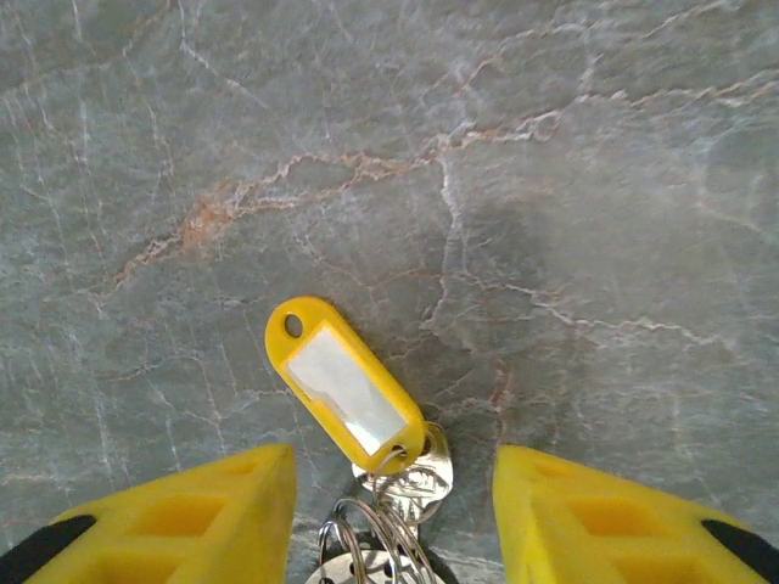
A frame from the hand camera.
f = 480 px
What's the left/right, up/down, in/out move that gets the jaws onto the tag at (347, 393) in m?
left by 0.012, up by 0.000, forward by 0.022
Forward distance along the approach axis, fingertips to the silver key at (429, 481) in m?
0.014
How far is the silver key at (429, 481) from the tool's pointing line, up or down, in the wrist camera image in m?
down by 0.019
